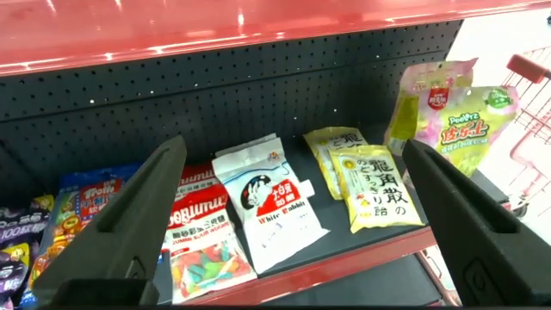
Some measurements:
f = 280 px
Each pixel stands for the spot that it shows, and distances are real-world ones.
The direct distance between the spot at 133,259 and the spot at 441,209 works out to 102 mm.
Of the two, the spot at 244,195 and the spot at 133,259, the one nearest the camera is the spot at 133,259.
In this image, the depth of the spot at 232,288 is roughly 436 mm.
